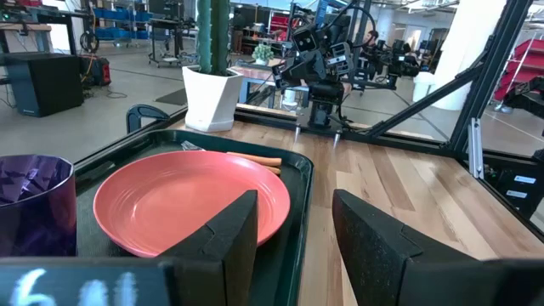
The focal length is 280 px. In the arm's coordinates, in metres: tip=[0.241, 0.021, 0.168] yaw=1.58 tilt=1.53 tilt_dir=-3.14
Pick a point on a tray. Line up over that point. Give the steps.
Tray: at (280, 254)
Where the gripper would land: below the image
Error right in the image ≈ 0.019 m
Error up in the image ≈ 0.170 m
Image right, in the arm's axes = (cos(yaw), sin(yaw)) = (cos(1.58), sin(1.58)) = (-0.009, 1.000)
Image up, in the arm's axes = (-sin(yaw), cos(yaw)) = (-1.000, -0.009)
Move = error right × image right + error up × image up = 0.019 × (-0.009, 1.000) + 0.170 × (-1.000, -0.009) = (-0.170, 0.017) m
Goal = tip + move = (0.241, 0.021) + (-0.170, 0.017) = (0.071, 0.038) m
Distance to move = √((-0.170)² + 0.017²) = 0.171 m
Lined up before the move (within 0.02 m)? 0.171 ≥ 0.02, so no
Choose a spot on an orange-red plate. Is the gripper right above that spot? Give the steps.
Orange-red plate: at (167, 192)
Where the gripper would land: below the image
Error right in the image ≈ -0.154 m
Error up in the image ≈ 0.267 m
Image right, in the arm's axes = (cos(yaw), sin(yaw)) = (cos(1.58), sin(1.58)) = (-0.009, 1.000)
Image up, in the arm's axes = (-sin(yaw), cos(yaw)) = (-1.000, -0.009)
Move = error right × image right + error up × image up = -0.154 × (-0.009, 1.000) + 0.267 × (-1.000, -0.009) = (-0.266, -0.156) m
Goal = tip + move = (0.241, 0.021) + (-0.266, -0.156) = (-0.025, -0.135) m
Distance to move = √((-0.266)² + (-0.156)²) = 0.308 m
Lined up (within 0.02 m)? 0.308 ≥ 0.02, so no
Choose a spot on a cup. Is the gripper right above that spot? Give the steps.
Cup: at (36, 175)
Where the gripper would land: below the image
Error right in the image ≈ -0.224 m
Error up in the image ≈ 0.134 m
Image right, in the arm's axes = (cos(yaw), sin(yaw)) = (cos(1.58), sin(1.58)) = (-0.009, 1.000)
Image up, in the arm's axes = (-sin(yaw), cos(yaw)) = (-1.000, -0.009)
Move = error right × image right + error up × image up = -0.224 × (-0.009, 1.000) + 0.134 × (-1.000, -0.009) = (-0.132, -0.225) m
Goal = tip + move = (0.241, 0.021) + (-0.132, -0.225) = (0.109, -0.204) m
Distance to move = √((-0.132)² + (-0.225)²) = 0.261 m
Lined up (within 0.02 m)? 0.261 ≥ 0.02, so no
